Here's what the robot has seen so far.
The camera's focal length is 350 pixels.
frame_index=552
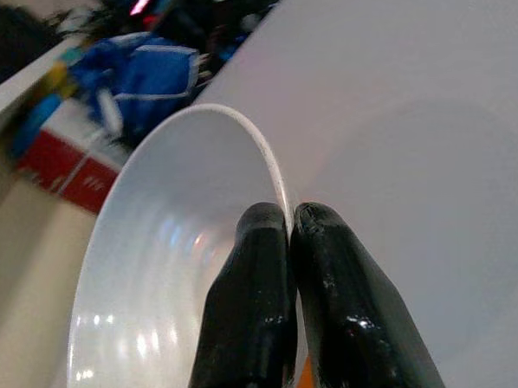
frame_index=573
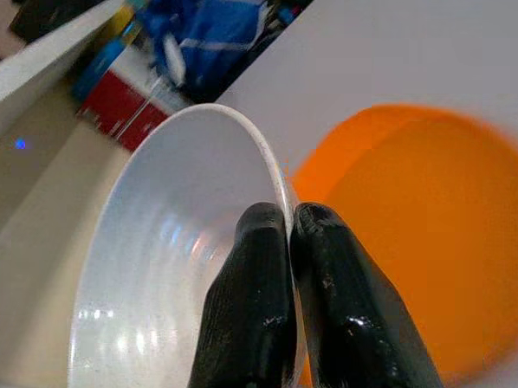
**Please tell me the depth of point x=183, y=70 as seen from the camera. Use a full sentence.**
Measured from the camera, point x=183, y=70 is 81.5 centimeters away.

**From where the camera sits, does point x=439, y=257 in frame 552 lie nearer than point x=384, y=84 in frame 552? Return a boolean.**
true

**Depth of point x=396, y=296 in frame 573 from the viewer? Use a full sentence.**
From where the picture was taken, point x=396, y=296 in frame 573 is about 6.6 centimeters away.

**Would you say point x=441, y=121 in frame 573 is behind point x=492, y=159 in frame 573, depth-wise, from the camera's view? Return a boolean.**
true

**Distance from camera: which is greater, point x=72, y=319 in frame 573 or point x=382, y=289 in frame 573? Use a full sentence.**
Of point x=72, y=319 in frame 573 and point x=382, y=289 in frame 573, the one farther from the camera is point x=72, y=319 in frame 573.

